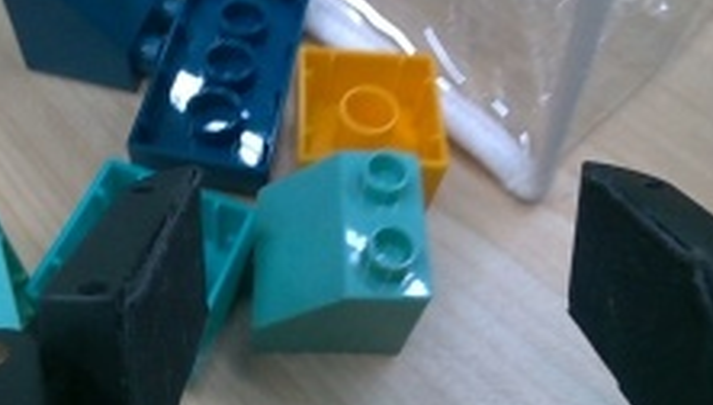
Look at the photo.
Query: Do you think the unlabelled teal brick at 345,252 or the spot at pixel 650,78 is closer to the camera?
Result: unlabelled teal brick at 345,252
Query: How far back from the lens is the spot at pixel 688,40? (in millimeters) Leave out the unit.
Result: 213
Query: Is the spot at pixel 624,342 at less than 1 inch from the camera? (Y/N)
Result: N
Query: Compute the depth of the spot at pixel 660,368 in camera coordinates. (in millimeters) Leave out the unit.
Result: 80
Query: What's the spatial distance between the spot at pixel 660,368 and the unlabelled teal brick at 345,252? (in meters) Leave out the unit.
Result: 0.060
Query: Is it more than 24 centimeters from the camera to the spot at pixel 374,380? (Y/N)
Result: N
